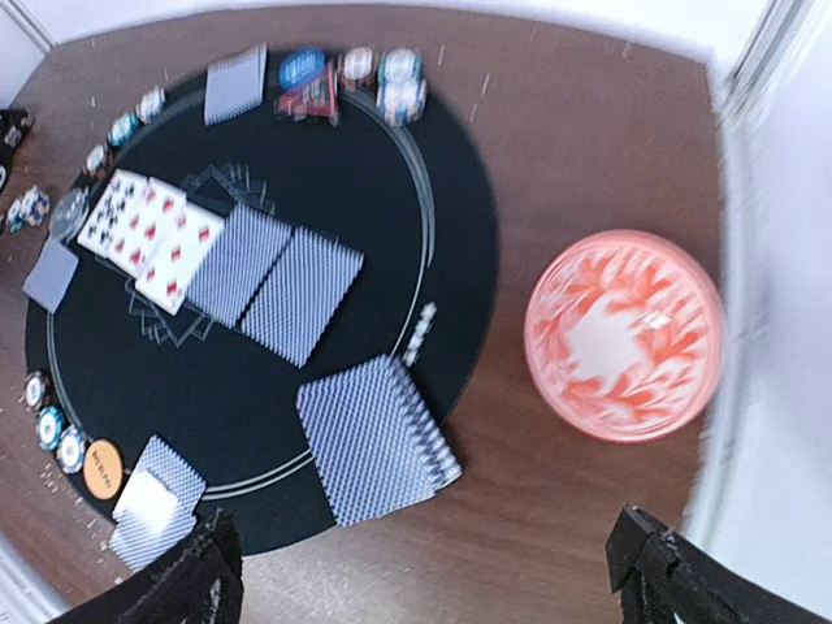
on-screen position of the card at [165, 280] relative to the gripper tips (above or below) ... Above.
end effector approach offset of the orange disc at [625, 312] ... 6.9 in.
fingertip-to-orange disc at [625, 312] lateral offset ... Right 5.0 in.
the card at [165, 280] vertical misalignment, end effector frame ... Down 0.9 in.
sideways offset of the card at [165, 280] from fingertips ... Left 8.5 in.
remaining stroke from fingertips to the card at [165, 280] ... 9.6 in.
